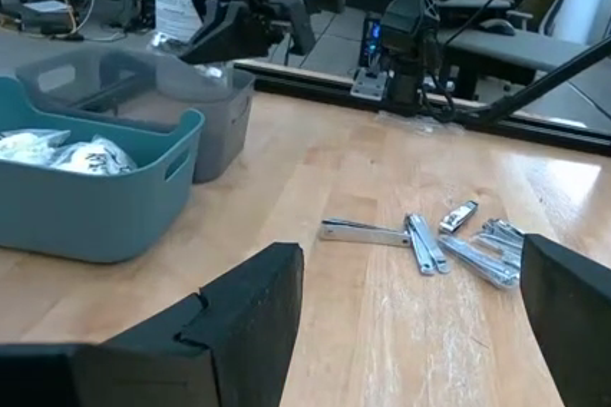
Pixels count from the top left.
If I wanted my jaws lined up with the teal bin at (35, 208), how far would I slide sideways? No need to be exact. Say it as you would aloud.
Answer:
Left by twenty-two centimetres
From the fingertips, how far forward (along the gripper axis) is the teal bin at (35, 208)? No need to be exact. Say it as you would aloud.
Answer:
Seventeen centimetres
